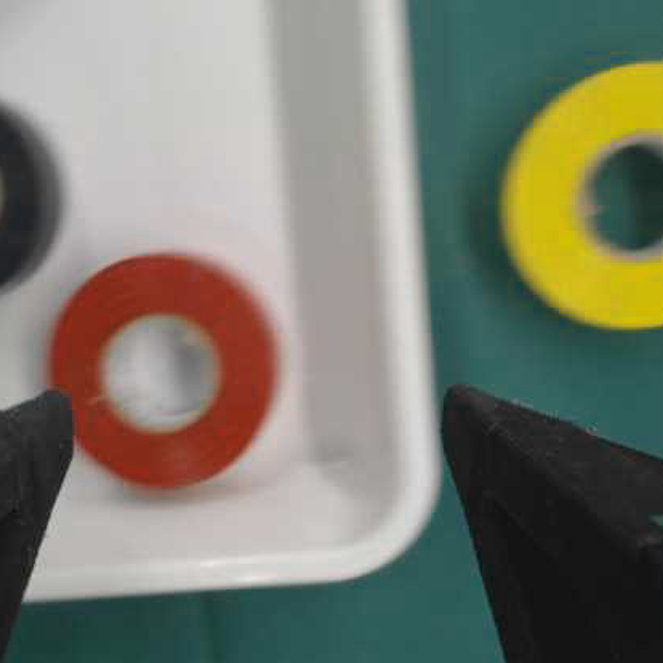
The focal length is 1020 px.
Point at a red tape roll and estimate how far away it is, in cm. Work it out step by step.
Position in the image: (189, 289)
Opposite edges: (119, 263), (213, 474)
Apparent span = sqrt((213 - 119)^2 + (474 - 263)^2) = 231 px
True span: about 7.1 cm
Depth = focal length * true span / apparent span = 1020 * 7.1 / 231 = 31.4 cm
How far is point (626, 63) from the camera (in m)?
0.299
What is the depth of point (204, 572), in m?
0.302
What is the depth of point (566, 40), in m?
0.301
